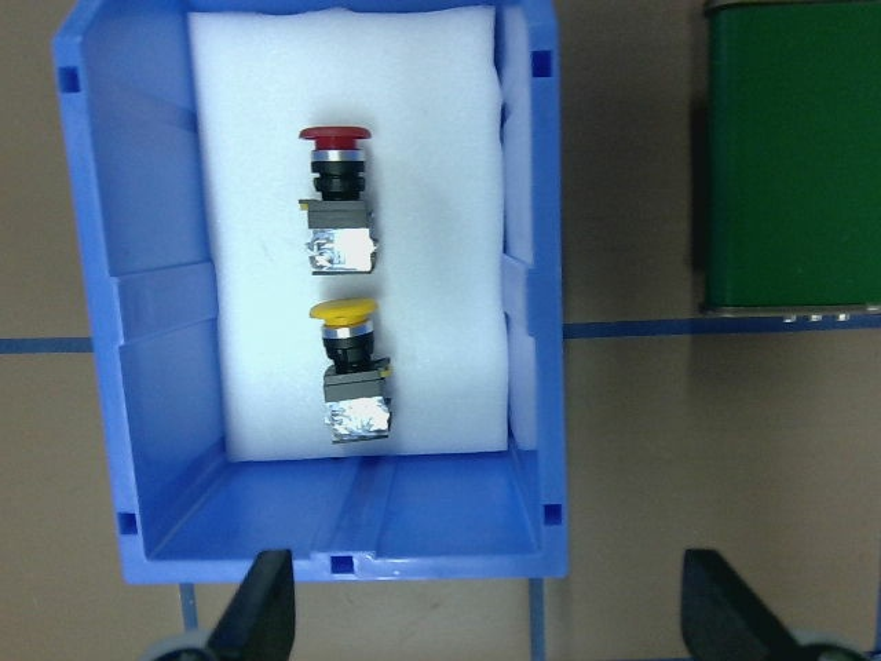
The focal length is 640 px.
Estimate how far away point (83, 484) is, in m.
0.428
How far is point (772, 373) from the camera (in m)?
0.415
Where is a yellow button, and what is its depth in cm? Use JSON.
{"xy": [340, 313], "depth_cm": 34.7}
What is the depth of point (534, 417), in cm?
28.0
